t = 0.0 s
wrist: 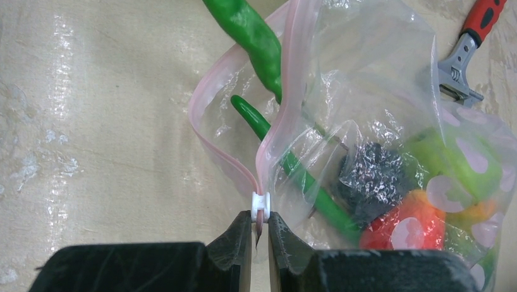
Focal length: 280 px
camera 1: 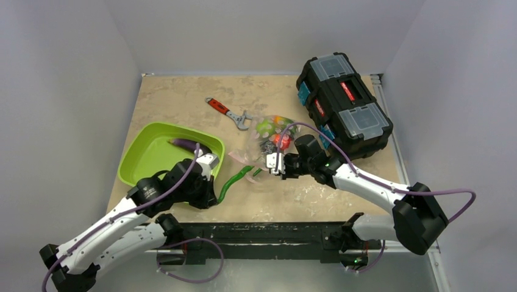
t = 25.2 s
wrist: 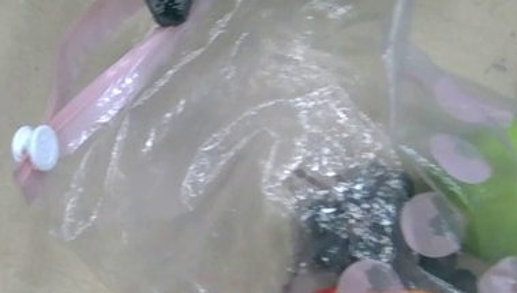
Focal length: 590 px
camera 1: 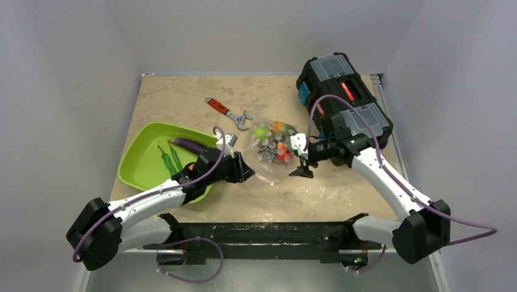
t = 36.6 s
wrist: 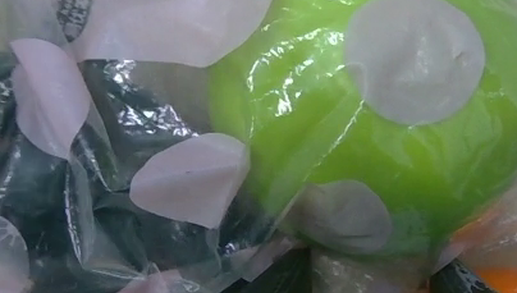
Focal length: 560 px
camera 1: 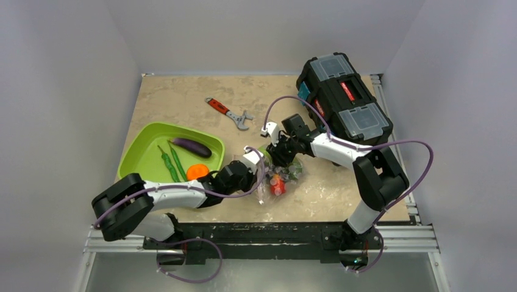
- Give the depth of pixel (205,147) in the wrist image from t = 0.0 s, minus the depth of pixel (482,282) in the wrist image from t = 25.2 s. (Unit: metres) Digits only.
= -0.036
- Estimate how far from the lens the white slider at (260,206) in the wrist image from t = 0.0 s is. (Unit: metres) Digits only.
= 0.134
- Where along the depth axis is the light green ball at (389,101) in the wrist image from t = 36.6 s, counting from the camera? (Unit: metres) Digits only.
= 0.102
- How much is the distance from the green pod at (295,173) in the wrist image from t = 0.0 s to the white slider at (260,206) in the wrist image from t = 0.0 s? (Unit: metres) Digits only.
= 0.114
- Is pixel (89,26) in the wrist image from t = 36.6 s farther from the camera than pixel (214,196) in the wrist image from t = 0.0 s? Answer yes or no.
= no
